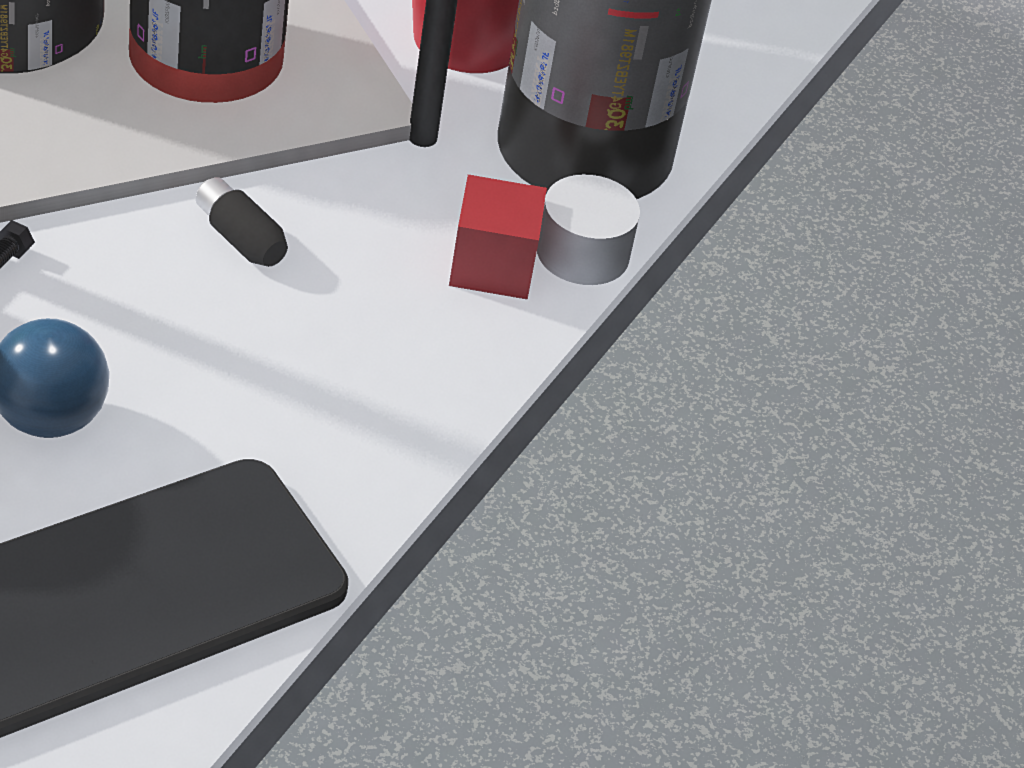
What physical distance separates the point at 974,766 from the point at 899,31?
829 millimetres

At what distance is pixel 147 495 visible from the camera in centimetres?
87.7

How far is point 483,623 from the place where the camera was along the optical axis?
5.665 ft

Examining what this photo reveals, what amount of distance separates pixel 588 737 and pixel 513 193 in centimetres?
75.7

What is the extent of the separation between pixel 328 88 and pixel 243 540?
25.5 centimetres

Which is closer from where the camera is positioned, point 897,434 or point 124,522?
point 124,522

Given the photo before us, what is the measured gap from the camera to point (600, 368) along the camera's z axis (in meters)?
1.920

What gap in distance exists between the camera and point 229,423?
91.8 cm

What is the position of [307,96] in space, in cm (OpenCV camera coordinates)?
(-8.6, -12.0, 104.4)

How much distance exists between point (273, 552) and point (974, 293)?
49.95 inches

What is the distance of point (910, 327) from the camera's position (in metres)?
2.001

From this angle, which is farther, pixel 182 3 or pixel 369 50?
pixel 369 50

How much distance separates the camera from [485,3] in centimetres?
104.9

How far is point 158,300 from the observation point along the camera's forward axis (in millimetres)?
958

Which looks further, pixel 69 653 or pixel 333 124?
pixel 333 124

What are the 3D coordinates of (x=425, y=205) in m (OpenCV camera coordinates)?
(-0.035, -0.073, 1.018)

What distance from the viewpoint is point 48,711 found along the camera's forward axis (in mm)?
810
